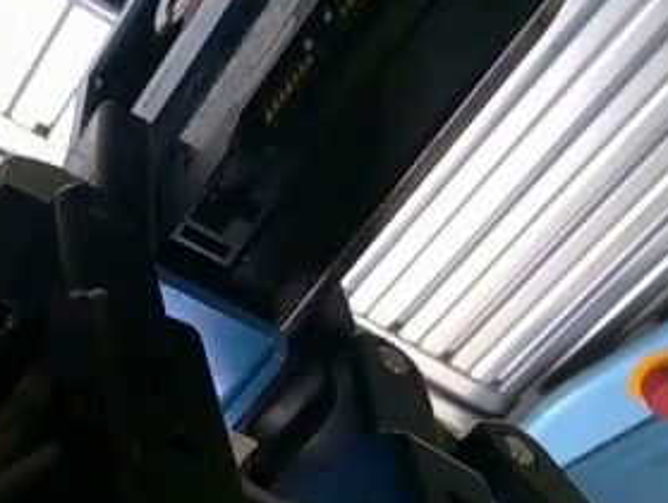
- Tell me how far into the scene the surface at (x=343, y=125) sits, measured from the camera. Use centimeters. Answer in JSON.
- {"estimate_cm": 12.7}
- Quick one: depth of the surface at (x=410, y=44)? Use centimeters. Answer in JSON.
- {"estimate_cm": 12.4}
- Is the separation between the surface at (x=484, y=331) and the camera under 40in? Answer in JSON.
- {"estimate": true}
